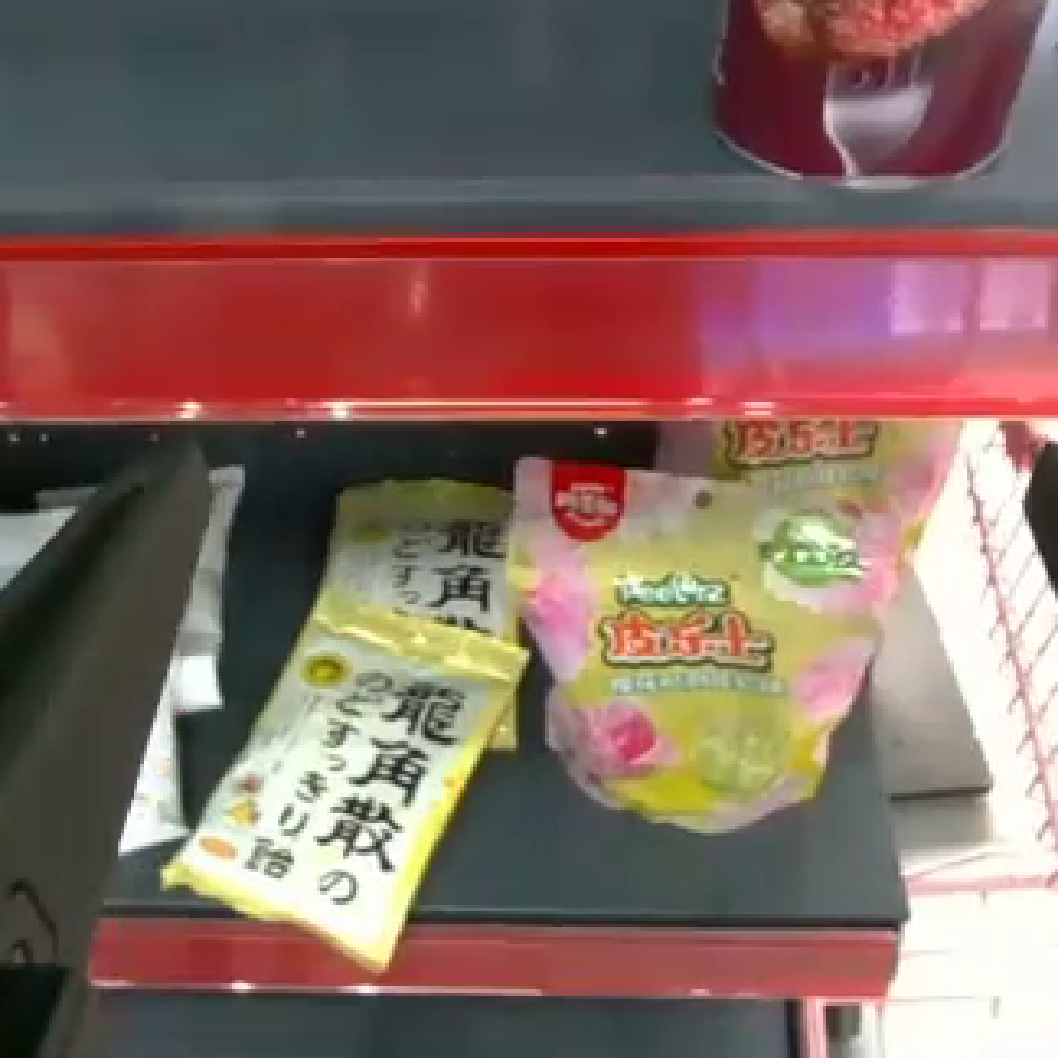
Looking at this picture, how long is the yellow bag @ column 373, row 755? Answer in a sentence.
That's around 0.183 meters.

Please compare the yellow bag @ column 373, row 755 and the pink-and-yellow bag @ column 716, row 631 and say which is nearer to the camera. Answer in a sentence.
The pink-and-yellow bag is nearer.

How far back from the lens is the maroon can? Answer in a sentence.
The depth is 0.205 meters.

